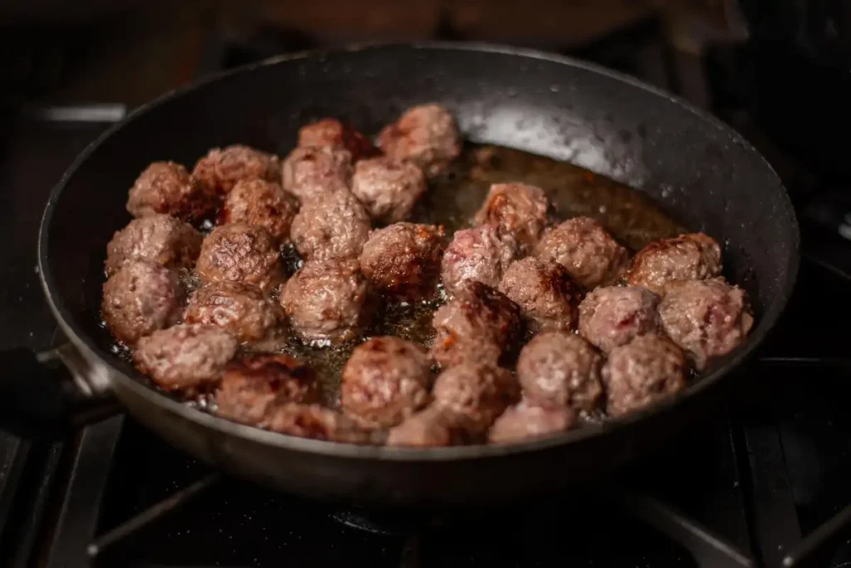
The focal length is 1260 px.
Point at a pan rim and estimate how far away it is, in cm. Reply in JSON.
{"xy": [400, 451], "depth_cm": 41.8}
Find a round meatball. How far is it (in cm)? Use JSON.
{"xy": [185, 357], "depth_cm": 49.2}
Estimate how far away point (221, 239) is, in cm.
55.2
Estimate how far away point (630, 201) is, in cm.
62.8
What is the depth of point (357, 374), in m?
0.48
